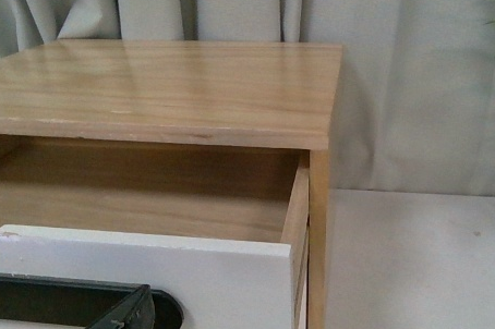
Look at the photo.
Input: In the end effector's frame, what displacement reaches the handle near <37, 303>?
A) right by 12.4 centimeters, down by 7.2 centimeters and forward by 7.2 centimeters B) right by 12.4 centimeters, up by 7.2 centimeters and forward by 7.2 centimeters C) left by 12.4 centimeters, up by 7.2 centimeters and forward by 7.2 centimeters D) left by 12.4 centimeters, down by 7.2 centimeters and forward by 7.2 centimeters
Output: D) left by 12.4 centimeters, down by 7.2 centimeters and forward by 7.2 centimeters
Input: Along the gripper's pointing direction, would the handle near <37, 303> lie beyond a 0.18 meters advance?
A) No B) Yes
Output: A) No
